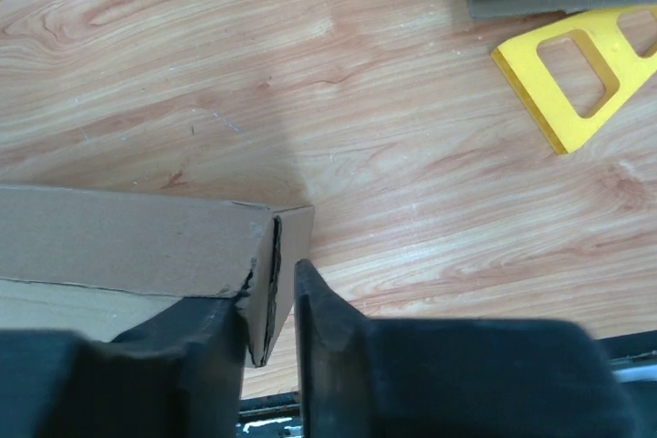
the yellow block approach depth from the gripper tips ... 177 mm
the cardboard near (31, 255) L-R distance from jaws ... left by 77 mm
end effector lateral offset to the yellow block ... right by 246 mm
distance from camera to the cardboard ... 127 mm
